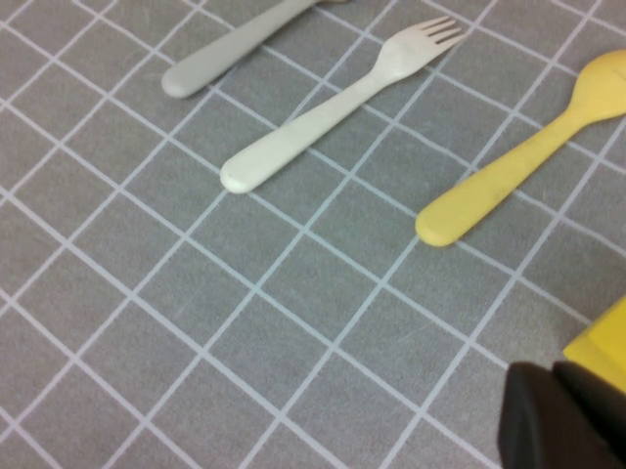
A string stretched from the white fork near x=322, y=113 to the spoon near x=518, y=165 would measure 10.4 centimetres.
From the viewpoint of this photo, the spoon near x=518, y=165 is 29.5 centimetres away.
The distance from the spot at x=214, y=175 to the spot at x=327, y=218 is 6.6 centimetres.
